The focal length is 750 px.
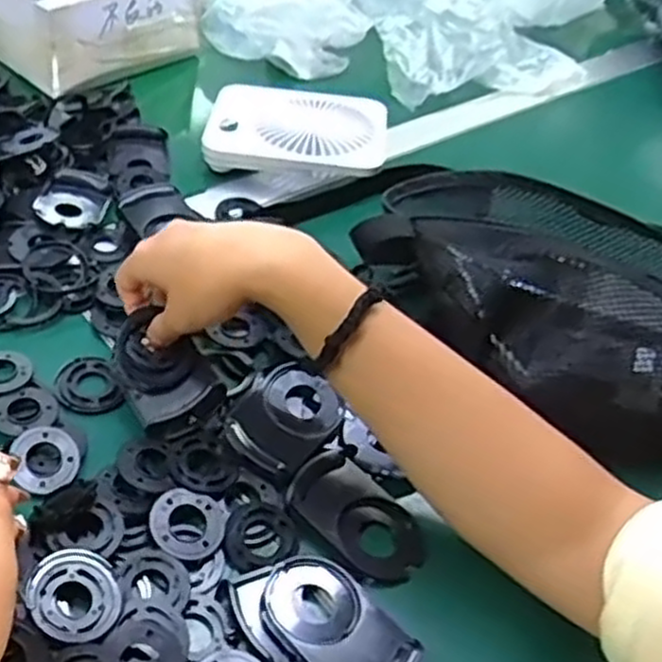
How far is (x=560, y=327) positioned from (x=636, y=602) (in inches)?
9.47

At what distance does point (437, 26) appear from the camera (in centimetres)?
88.2

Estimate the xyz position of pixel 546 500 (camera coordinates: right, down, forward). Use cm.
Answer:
(10.5, 9.0, 42.3)

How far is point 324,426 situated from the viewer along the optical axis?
20.22 inches

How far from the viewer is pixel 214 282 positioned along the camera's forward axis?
1.355 feet

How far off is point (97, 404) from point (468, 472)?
0.235 metres

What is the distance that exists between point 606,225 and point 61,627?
1.481 feet

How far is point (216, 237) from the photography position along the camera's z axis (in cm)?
41.5

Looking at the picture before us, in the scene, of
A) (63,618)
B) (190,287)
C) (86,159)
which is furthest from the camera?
(86,159)

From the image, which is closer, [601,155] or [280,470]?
[280,470]

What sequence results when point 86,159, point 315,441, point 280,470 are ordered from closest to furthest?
point 280,470 → point 315,441 → point 86,159

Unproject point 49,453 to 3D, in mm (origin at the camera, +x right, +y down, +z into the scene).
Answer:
(-176, 76, 441)

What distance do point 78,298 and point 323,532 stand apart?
25.8cm

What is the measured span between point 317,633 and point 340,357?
151 mm

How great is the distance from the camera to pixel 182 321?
17.27 inches

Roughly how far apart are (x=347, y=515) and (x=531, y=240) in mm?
227

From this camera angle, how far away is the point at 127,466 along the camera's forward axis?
44.1 cm

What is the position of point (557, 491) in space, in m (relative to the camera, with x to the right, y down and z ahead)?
(0.111, 0.085, 0.424)

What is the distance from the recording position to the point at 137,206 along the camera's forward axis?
608mm

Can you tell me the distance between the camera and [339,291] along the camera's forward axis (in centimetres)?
42.5

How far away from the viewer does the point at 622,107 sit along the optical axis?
958 mm

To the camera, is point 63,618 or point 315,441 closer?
point 63,618

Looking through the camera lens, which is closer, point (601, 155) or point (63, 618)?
point (63, 618)
